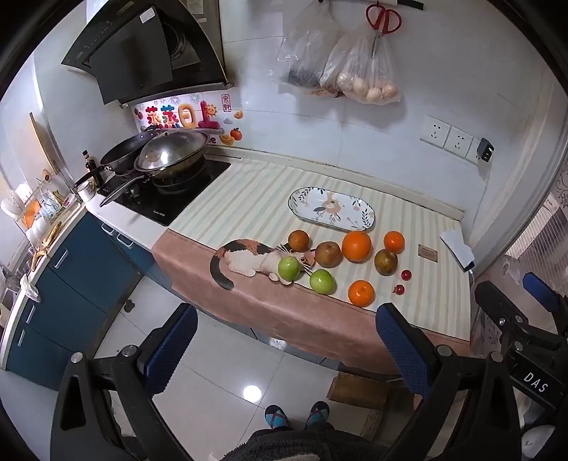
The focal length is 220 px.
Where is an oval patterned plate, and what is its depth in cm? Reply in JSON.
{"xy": [318, 205], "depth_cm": 68.5}
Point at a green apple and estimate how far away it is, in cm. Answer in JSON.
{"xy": [322, 282], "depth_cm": 48.9}
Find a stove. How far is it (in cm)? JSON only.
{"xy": [142, 197], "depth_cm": 75.3}
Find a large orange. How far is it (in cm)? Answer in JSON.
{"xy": [358, 245], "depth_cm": 53.8}
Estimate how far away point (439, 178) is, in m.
0.60
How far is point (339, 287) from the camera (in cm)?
51.0
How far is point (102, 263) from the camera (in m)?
0.97
